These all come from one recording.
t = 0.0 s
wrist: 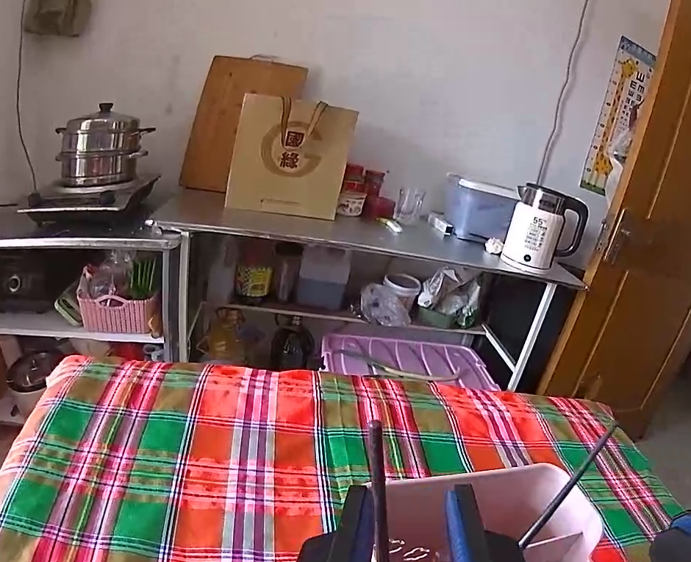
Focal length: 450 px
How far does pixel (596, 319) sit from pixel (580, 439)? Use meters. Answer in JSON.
{"answer_m": 0.93}
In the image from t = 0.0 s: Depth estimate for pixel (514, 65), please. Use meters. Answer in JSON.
{"answer_m": 1.38}
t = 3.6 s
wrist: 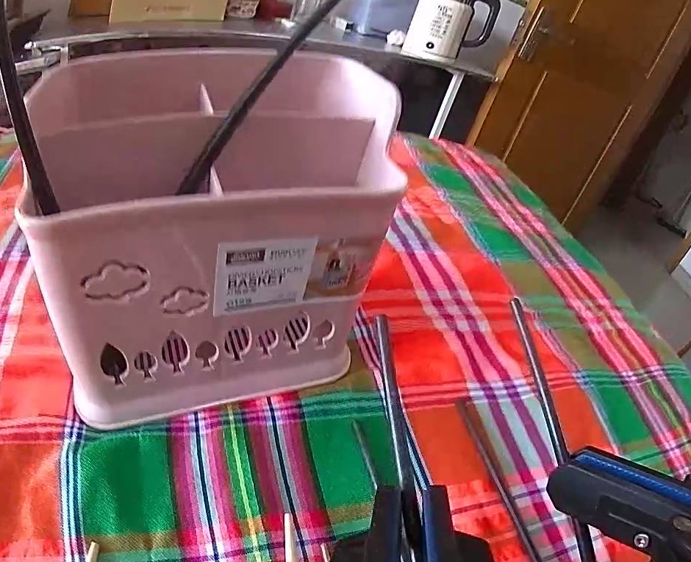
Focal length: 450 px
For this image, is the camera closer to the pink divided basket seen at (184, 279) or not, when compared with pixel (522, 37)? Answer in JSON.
{"answer": true}
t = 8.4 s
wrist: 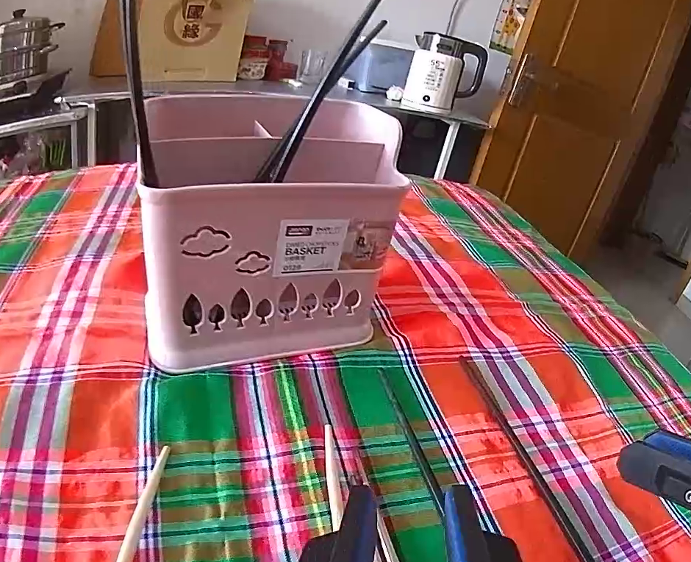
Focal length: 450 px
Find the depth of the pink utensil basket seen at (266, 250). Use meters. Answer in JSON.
{"answer_m": 0.23}
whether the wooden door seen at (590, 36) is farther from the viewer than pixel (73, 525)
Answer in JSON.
{"answer": true}
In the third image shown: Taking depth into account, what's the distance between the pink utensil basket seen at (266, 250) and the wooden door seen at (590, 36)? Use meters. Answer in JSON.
{"answer_m": 1.50}
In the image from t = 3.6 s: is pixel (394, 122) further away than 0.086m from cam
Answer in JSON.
{"answer": true}
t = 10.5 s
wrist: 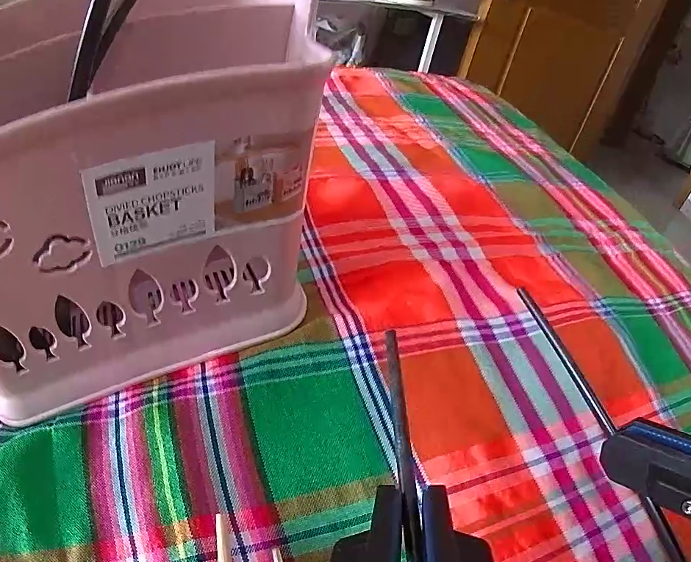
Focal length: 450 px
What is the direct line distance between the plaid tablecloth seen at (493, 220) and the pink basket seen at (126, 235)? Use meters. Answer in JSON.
{"answer_m": 0.21}
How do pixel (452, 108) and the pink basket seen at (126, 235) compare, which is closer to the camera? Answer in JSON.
{"answer": "pink basket seen at (126, 235)"}
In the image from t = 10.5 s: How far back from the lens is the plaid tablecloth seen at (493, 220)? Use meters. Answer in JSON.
{"answer_m": 0.27}
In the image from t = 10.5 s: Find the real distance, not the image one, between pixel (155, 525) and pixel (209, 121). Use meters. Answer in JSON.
{"answer_m": 0.12}
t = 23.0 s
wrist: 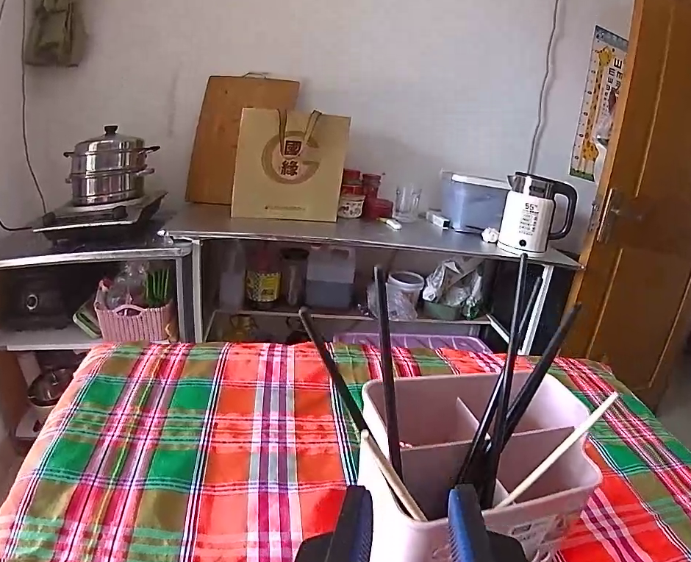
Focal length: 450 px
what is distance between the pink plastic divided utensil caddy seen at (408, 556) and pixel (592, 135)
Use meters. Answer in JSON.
{"answer_m": 1.83}
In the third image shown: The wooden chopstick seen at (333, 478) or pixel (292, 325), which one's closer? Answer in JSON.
{"answer": "wooden chopstick seen at (333, 478)"}
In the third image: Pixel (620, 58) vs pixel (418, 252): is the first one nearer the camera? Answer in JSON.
{"answer": false}
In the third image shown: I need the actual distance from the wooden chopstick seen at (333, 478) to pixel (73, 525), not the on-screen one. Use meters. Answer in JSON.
{"answer_m": 0.13}
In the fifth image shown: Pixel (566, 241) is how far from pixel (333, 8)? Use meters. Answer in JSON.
{"answer_m": 1.11}
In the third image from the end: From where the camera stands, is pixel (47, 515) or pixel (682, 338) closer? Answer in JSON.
{"answer": "pixel (47, 515)"}
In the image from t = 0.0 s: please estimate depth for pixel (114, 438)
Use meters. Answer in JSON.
{"answer_m": 0.39}
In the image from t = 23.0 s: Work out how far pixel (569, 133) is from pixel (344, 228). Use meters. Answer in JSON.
{"answer_m": 1.02}
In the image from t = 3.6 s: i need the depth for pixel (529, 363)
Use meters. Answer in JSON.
{"answer_m": 0.27}
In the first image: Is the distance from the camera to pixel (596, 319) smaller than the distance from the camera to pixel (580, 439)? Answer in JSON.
{"answer": false}
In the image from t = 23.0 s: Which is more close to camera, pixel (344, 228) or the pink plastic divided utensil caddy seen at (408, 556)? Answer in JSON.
{"answer": "pink plastic divided utensil caddy seen at (408, 556)"}
